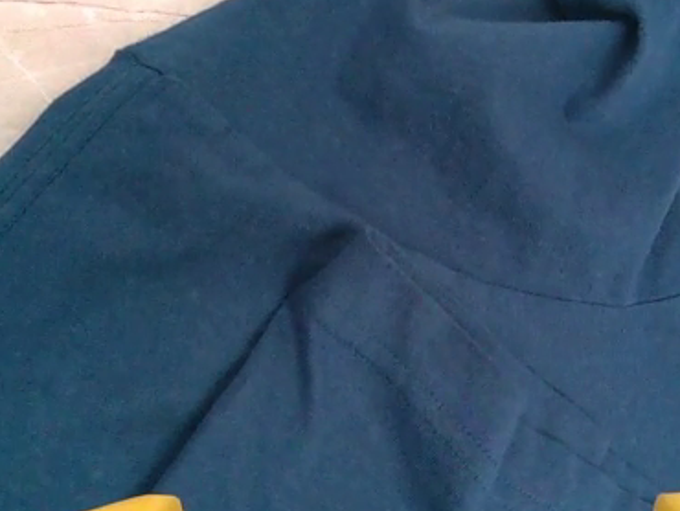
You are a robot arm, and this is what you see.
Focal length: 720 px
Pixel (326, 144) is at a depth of 20.7cm.
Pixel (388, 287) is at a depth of 20.7cm.
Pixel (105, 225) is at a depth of 18.3cm.
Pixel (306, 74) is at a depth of 20.7cm.
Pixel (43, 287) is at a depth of 17.6cm.
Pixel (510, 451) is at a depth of 21.2cm.
